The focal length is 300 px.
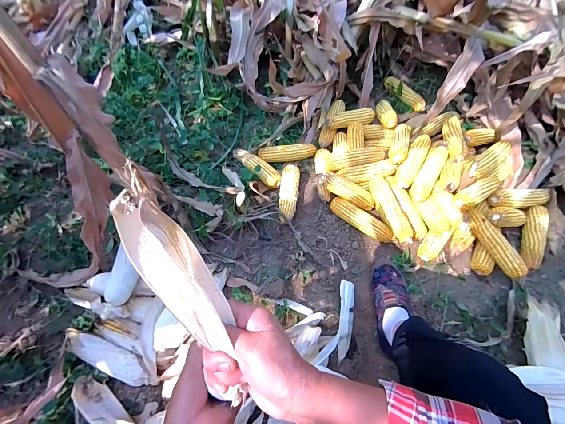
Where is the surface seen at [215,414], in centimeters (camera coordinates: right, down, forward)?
(-6.7, 20.4, 29.8)

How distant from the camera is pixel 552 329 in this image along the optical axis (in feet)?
2.06

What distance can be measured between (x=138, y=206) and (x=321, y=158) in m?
0.74

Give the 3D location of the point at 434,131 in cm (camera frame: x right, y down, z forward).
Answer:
(50.5, -26.7, 98.0)

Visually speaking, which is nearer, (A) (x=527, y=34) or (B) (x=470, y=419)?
(B) (x=470, y=419)

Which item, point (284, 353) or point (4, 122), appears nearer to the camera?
point (284, 353)

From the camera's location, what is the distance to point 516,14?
2.787ft

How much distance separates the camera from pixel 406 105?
103.6 cm

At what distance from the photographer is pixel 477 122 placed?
1.07 metres

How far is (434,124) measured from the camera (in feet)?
3.24

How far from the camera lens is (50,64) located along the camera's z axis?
0.43 meters

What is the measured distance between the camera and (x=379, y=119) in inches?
37.57

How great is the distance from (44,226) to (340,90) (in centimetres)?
96.9

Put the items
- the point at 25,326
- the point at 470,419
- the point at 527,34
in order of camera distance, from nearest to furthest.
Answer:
1. the point at 470,419
2. the point at 25,326
3. the point at 527,34

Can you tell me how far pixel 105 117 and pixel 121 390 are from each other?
23.08 inches

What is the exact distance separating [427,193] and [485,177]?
210mm

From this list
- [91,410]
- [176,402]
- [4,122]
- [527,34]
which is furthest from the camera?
[4,122]

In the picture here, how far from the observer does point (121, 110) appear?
3.168 ft

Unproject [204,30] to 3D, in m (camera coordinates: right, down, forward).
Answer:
(-0.257, -0.595, 0.967)

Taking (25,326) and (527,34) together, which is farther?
(527,34)

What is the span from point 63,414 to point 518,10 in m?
1.53

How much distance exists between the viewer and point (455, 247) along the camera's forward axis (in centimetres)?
80.6

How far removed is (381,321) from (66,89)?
766 mm
